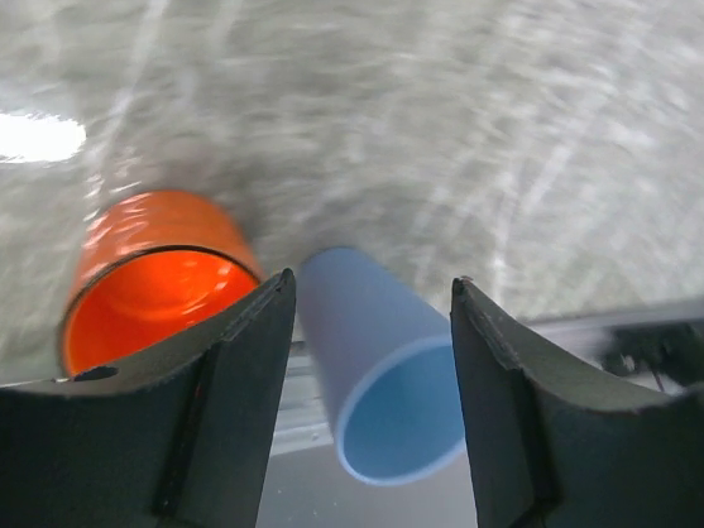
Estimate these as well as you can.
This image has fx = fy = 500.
Question: Of the two sideways gaps around the orange mug, is the gap to the left border the smaller one?
Answer: yes

Question: From the camera's view, which side of the orange mug, right or left, is nearer to the gripper?
Answer: right

